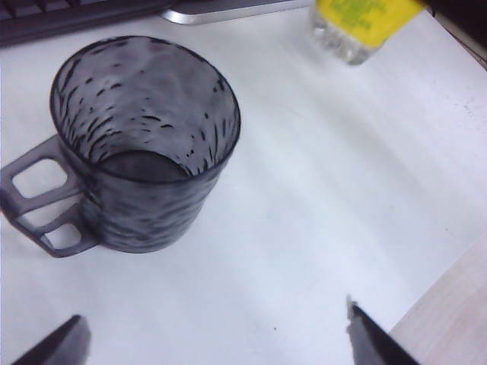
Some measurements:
Prompt: If a tracker's offset is estimated x minus true x (rightward positive), and it put the estimate on the dark cup when the truth was the bottle seen at [352, 28], is the offset negative or positive?
Response: negative

Prompt: If this shot were displayed mirrored, like a selfie preview, is the dark cup on the left or right of the bottle seen at [352, 28]?
Response: right

Prompt: Viewing this photo on a small screen that starts at the top and scrolls down, which of the bottle seen at [352, 28] or the dark cup comes into view last?
Response: the dark cup

Prompt: With a gradient filter shading the lower part of the frame, which of the bottle seen at [352, 28] or the dark cup receives heavier shading?
Response: the dark cup

